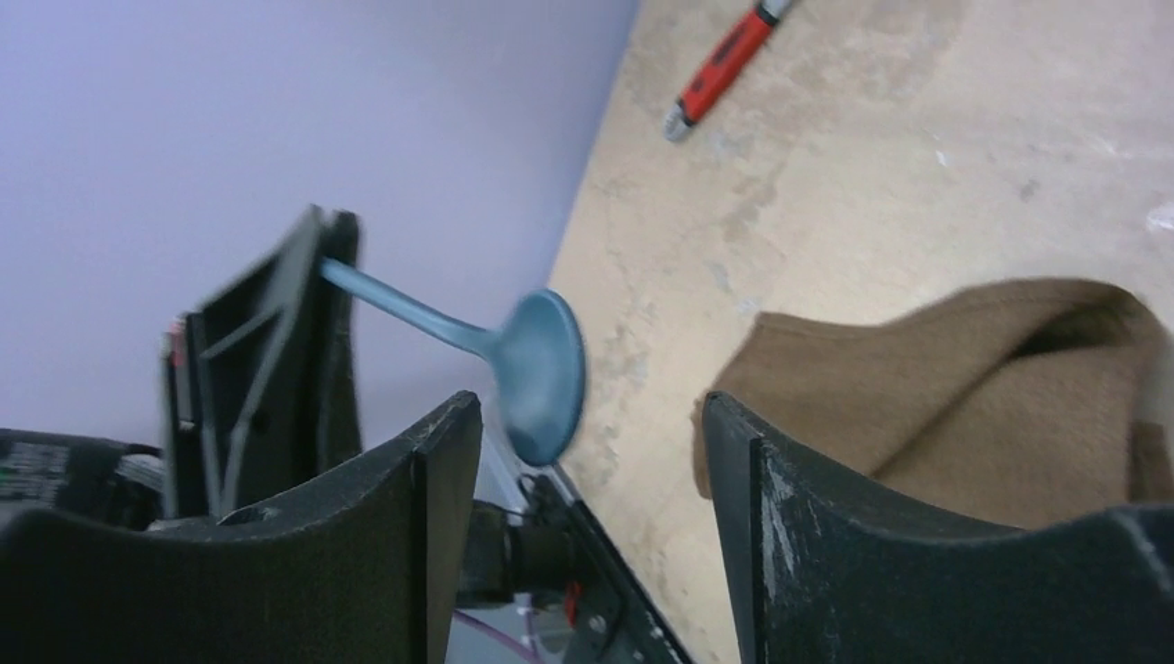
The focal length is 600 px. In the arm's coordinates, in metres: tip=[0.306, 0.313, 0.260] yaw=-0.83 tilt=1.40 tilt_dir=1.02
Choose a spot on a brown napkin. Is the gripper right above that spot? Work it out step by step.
Brown napkin: at (968, 400)
Where the gripper would land: (1018, 465)
Error right in the image ≈ -0.013 m
Error up in the image ≈ 0.031 m
Image right, in the arm's axes = (cos(yaw), sin(yaw)) = (cos(-0.83), sin(-0.83)) = (0.675, -0.738)
Image up, in the arm's axes = (-sin(yaw), cos(yaw)) = (0.738, 0.675)
Move = error right × image right + error up × image up = -0.013 × (0.675, -0.738) + 0.031 × (0.738, 0.675) = (0.014, 0.031) m
Target = tip + move = (0.306, 0.313) + (0.014, 0.031) = (0.320, 0.344) m
Distance to move = √(0.014² + 0.031²) = 0.034 m
Lined up (within 0.02 m)? 0.034 ≥ 0.02, so no
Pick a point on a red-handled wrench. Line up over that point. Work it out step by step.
Red-handled wrench: at (748, 35)
Where the gripper would land: (1018, 465)
Error right in the image ≈ -0.118 m
Error up in the image ≈ 0.349 m
Image right, in the arm's axes = (cos(yaw), sin(yaw)) = (cos(-0.83), sin(-0.83)) = (0.675, -0.738)
Image up, in the arm's axes = (-sin(yaw), cos(yaw)) = (0.738, 0.675)
Move = error right × image right + error up × image up = -0.118 × (0.675, -0.738) + 0.349 × (0.738, 0.675) = (0.178, 0.323) m
Target = tip + move = (0.306, 0.313) + (0.178, 0.323) = (0.484, 0.636) m
Distance to move = √(0.178² + 0.323²) = 0.369 m
Lined up before the move (within 0.02 m)? 0.369 ≥ 0.02, so no
